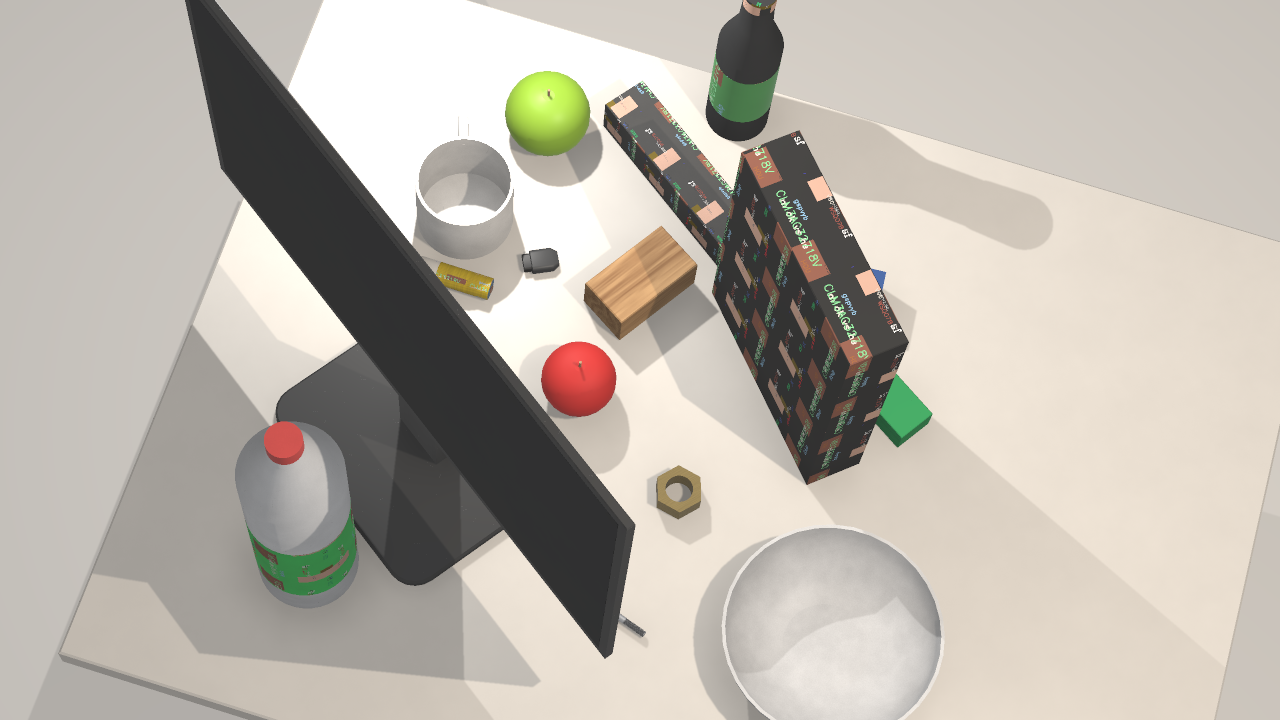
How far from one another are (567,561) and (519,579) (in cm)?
25.0

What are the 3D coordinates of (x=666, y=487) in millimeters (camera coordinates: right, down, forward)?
(24, 114, 2301)

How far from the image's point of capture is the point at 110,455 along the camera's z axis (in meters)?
3.011

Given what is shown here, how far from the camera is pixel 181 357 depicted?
2.324 m

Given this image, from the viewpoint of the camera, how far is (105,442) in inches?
118.78

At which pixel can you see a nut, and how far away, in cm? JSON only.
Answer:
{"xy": [687, 481], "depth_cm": 229.4}

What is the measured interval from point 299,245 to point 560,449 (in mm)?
448

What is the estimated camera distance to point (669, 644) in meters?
2.251

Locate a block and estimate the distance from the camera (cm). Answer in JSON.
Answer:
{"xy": [640, 282], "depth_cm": 233.0}

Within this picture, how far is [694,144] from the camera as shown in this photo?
7.818 ft

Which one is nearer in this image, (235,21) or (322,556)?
(322,556)

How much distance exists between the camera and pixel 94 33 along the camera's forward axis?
3.215 meters

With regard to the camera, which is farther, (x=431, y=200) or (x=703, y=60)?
(x=703, y=60)

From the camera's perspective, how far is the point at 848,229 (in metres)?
2.084

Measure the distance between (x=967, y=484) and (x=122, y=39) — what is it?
54.98 inches

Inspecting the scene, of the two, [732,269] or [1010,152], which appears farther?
[1010,152]

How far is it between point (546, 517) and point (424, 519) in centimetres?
30.2

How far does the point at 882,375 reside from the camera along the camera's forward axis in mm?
2104

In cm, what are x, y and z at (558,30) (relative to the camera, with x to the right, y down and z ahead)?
(-7.8, -31.7, 247.0)
